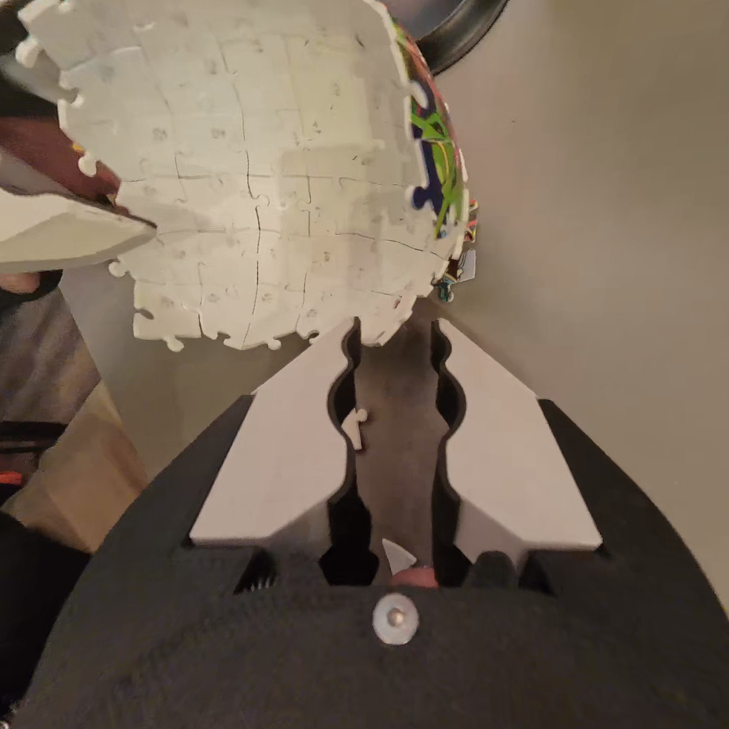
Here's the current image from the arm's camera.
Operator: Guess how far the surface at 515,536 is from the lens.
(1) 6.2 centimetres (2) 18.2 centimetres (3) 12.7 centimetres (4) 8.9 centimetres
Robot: (1)
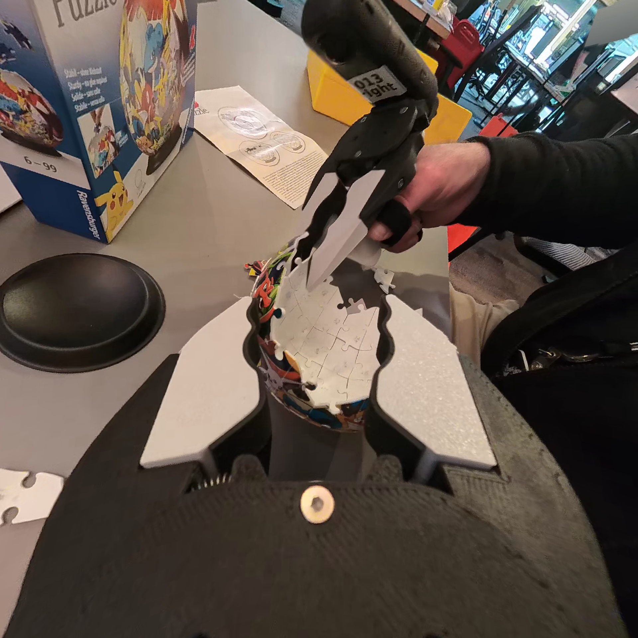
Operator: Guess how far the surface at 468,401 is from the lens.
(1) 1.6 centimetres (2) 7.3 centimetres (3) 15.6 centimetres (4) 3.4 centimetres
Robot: (2)
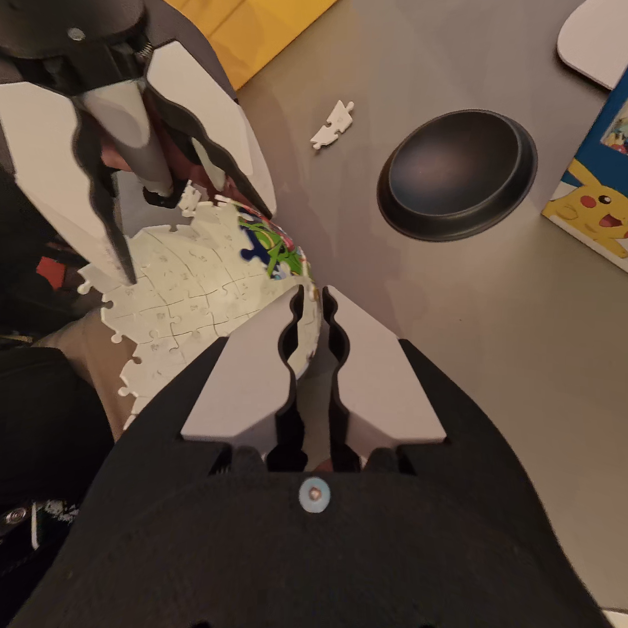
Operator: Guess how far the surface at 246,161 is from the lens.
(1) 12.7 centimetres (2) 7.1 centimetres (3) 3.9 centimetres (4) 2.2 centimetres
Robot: (1)
